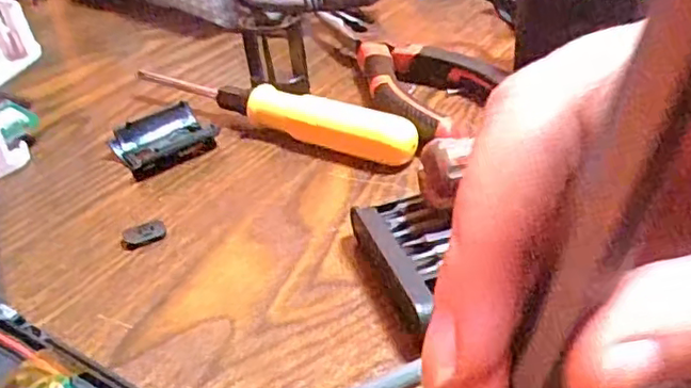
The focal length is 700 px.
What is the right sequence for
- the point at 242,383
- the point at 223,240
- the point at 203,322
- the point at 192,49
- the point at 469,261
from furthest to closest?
the point at 192,49 → the point at 223,240 → the point at 203,322 → the point at 242,383 → the point at 469,261

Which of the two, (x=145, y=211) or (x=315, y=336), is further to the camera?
(x=145, y=211)

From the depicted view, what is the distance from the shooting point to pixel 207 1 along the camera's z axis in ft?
1.405

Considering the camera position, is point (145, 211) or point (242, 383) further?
point (145, 211)

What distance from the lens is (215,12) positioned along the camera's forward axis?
0.429 meters

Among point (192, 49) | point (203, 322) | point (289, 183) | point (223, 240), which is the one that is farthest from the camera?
point (192, 49)

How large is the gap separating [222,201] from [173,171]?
3.7 cm

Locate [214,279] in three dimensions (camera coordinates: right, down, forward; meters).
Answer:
(-0.047, 0.031, 0.250)

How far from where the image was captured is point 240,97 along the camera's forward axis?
1.092ft

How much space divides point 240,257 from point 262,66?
0.392ft

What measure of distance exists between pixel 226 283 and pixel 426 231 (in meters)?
0.073

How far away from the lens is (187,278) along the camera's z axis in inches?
9.89

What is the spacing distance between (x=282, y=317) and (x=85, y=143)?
158 millimetres

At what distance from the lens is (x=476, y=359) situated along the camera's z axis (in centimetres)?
9.6

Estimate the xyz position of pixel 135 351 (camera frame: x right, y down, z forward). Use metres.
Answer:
(-0.067, 0.050, 0.223)

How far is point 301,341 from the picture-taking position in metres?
0.223

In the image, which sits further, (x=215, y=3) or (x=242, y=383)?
(x=215, y=3)

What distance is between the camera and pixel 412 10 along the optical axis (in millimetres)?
445

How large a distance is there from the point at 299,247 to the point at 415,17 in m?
0.224

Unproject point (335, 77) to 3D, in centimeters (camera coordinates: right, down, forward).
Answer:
(-0.5, -6.3, 37.3)

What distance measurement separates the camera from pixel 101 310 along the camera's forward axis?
0.241 m

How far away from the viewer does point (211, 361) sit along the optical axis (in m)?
0.219
